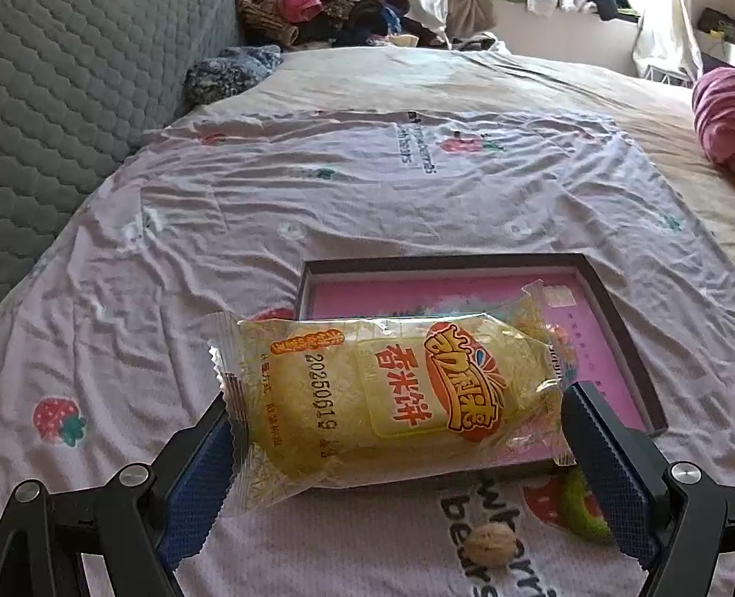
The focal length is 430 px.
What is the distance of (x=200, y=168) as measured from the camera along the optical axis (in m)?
0.637

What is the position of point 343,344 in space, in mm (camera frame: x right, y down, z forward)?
(-6, 12, 108)

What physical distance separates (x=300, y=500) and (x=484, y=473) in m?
0.138

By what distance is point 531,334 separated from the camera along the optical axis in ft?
0.410

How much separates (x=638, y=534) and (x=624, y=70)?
3223 mm

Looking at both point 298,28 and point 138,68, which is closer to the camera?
point 138,68

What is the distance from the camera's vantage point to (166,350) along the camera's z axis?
1.282 feet

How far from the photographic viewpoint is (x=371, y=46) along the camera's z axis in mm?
1498

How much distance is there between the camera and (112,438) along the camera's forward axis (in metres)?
0.313

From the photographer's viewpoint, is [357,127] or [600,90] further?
[600,90]

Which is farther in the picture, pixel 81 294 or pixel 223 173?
pixel 223 173

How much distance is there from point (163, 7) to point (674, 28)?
2.731 m

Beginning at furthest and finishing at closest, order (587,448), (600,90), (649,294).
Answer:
(600,90)
(649,294)
(587,448)

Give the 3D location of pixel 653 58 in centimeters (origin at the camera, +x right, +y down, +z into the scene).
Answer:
(185.0, -156.4, 199.5)

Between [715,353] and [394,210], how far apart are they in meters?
0.426

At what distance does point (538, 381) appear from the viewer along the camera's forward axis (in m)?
0.113

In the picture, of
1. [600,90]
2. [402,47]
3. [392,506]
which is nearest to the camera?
[392,506]

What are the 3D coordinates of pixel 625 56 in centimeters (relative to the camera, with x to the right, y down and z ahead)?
(174.6, -166.2, 219.3)

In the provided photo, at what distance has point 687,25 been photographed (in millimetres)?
1649

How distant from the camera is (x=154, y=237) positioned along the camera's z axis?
0.516 metres

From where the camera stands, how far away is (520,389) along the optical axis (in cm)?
11.0

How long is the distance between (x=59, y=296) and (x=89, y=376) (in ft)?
0.480

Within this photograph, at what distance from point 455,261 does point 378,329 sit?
33.8 cm
